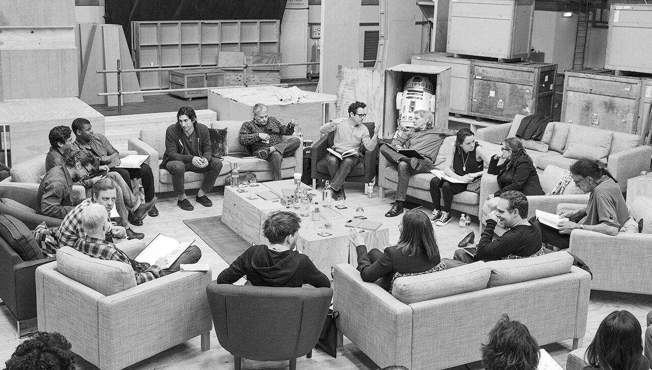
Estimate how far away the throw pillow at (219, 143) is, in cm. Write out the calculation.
Endpoints: (217, 128), (218, 157)
Physical size ≈ 32.1 cm
Size in the image = √((218 - 217)² + (157 - 128)²) = 29 px
Focal length ≈ 710 px
Distance = focal length × physical size / size in the image = 710 × 32.1 / 29 = 785.9 cm
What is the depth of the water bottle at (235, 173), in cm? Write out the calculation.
Endpoints: (235, 163), (235, 187)
Physical size ≈ 23.6 cm
Size in the image = 187 - 163 = 24 px
Distance = focal length × physical size / size in the image = 710 × 23.6 / 24 = 698.2 cm
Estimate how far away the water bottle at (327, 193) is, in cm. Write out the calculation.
Endpoints: (328, 180), (327, 207)
Physical size ≈ 24.0 cm
Size in the image = √((328 - 327)² + (207 - 180)²) = 27 px
Distance = focal length × physical size / size in the image = 710 × 24.0 / 27 = 631.1 cm
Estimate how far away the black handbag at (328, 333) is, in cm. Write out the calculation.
Endpoints: (330, 309), (326, 353)
Physical size ≈ 28.2 cm
Size in the image = √((330 - 326)² + (353 - 309)²) = 44 px
Distance = focal length × physical size / size in the image = 710 × 28.2 / 44 = 455.0 cm
